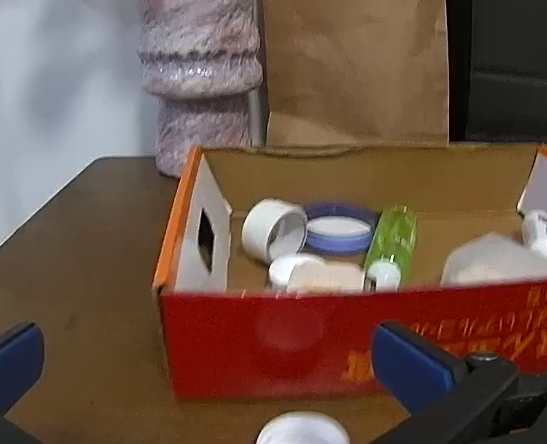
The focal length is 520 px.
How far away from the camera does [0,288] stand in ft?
1.145

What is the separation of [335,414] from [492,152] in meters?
0.307

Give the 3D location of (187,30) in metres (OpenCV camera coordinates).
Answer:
(-0.081, -0.186, 0.472)

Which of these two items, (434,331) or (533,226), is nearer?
(434,331)

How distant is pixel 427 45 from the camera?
1.709ft

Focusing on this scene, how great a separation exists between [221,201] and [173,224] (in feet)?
0.512

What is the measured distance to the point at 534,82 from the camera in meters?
0.484

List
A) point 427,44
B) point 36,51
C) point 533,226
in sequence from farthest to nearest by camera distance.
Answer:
point 36,51 > point 427,44 > point 533,226

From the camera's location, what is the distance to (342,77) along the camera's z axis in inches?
21.29

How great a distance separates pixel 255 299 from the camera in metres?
0.226

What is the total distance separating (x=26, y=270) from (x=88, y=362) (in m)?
0.135

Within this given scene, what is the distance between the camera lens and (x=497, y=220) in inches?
18.13

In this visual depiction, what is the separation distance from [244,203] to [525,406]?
377 millimetres

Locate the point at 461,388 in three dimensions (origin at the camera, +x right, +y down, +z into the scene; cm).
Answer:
(3.6, 3.1, 8.9)

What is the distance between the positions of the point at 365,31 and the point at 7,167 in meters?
0.537

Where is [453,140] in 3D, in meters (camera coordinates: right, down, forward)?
(0.203, -0.088, 0.547)

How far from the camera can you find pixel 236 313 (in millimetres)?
229

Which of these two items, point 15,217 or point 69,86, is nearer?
point 69,86

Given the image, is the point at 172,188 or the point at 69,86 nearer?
the point at 172,188

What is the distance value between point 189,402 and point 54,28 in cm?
54.7

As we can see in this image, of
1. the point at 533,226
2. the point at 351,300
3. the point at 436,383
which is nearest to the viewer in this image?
the point at 436,383

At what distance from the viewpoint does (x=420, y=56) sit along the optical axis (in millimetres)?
524

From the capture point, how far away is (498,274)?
0.961ft
